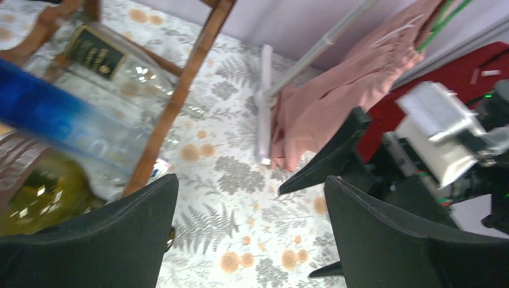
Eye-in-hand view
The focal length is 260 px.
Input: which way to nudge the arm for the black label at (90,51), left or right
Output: left
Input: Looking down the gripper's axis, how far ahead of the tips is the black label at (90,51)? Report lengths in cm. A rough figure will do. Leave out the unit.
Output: 33
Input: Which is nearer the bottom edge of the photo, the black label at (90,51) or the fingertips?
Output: the fingertips
